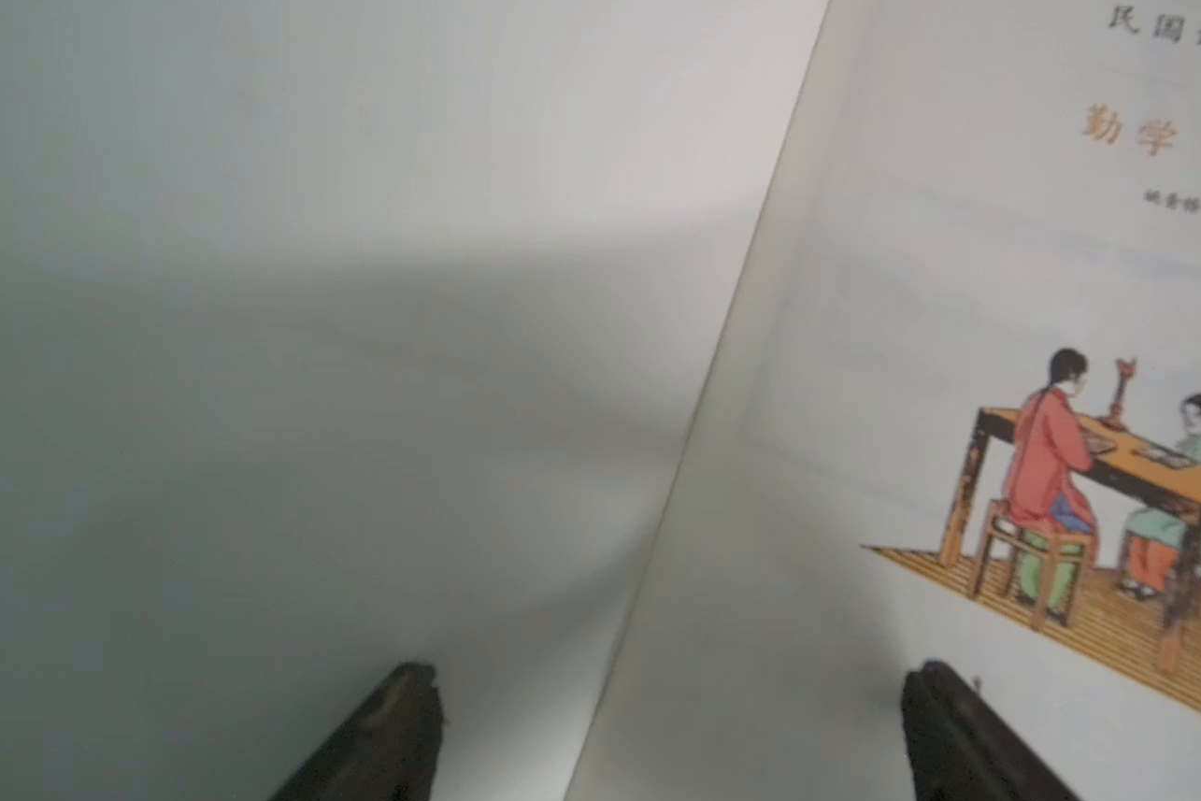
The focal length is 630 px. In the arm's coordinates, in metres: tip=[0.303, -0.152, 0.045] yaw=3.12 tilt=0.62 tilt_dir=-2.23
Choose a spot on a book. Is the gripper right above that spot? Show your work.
Book: at (1129, 430)
Going straight down, the gripper lands at: (615, 615)
Error right in the image ≈ 0.075 m
Error up in the image ≈ 0.035 m
Image right, in the arm's axes = (cos(yaw), sin(yaw)) = (cos(3.12), sin(3.12)) = (-1.000, 0.022)
Image up, in the arm's axes = (-sin(yaw), cos(yaw)) = (-0.022, -1.000)
Move = error right × image right + error up × image up = 0.075 × (-1.000, 0.022) + 0.035 × (-0.022, -1.000) = (-0.076, -0.033) m
Target = tip + move = (0.303, -0.152) + (-0.076, -0.033) = (0.227, -0.185) m
Distance to move = √((-0.076)² + (-0.033)²) = 0.083 m
Lined up (within 0.02 m)? 0.083 ≥ 0.02, so no
